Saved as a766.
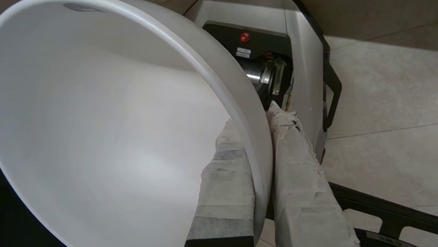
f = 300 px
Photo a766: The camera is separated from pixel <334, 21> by 97.1 cm.
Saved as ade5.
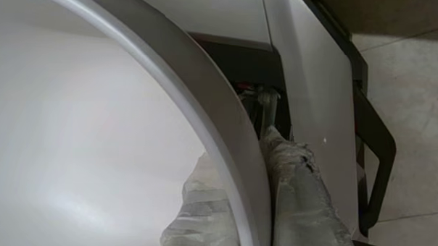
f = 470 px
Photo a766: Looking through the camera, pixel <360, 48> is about 96.9 cm away.
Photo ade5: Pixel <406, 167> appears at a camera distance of 83.7 cm.
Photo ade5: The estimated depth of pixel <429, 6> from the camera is 74.2 cm.
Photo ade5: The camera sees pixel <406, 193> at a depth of 85.3 cm.
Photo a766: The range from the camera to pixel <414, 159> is 102.9 cm.
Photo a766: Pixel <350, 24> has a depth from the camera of 95.6 cm.
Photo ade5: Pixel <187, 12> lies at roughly 62.1 cm from the camera.
